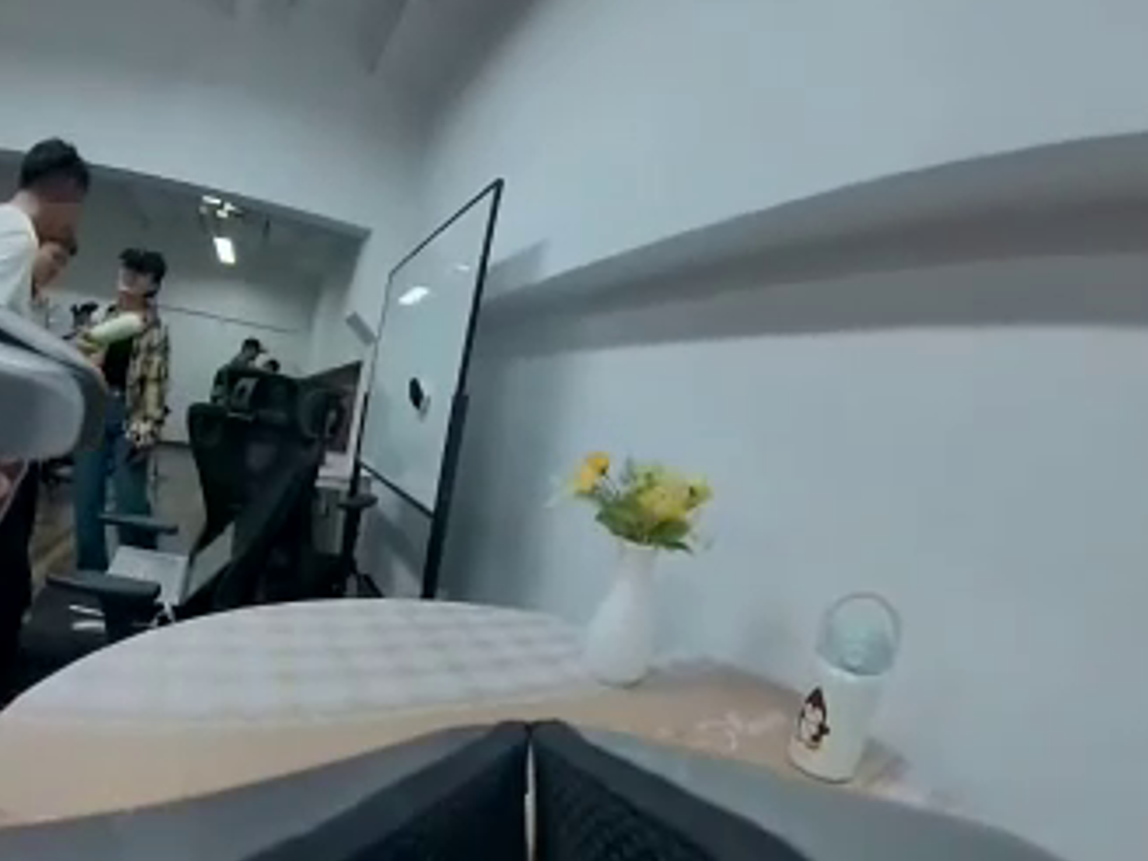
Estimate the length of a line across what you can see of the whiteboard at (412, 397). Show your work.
Physical span ≈ 93.6 cm
Edges: (394, 493), (445, 225)
Span in pixels = √((445 - 394)² + (493 - 225)²) = 273 px
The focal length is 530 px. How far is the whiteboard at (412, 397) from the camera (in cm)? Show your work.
Depth = focal length · physical span / span in pixels = 530 · 93.6 / 273 = 181.7 cm
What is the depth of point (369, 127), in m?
2.96
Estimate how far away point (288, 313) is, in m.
5.31
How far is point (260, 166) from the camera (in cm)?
272.3
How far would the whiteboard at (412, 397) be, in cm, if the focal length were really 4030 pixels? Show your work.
Depth = focal length · physical span / span in pixels = 4030 · 93.6 / 273 = 1381.7 cm
